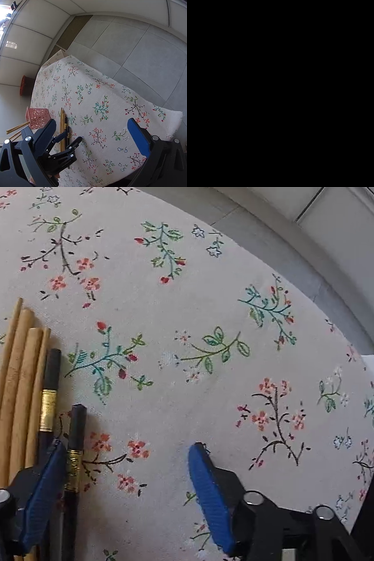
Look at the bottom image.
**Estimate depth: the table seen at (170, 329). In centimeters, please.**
Approximately 13.8 centimeters.

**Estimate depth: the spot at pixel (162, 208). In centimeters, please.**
Approximately 16.3 centimeters.

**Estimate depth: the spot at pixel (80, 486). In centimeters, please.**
Approximately 10.5 centimeters.

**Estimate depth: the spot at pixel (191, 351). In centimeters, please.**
Approximately 13.8 centimeters.

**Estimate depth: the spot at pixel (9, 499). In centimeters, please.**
Approximately 5.9 centimeters.

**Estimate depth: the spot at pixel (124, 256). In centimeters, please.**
Approximately 14.2 centimeters.

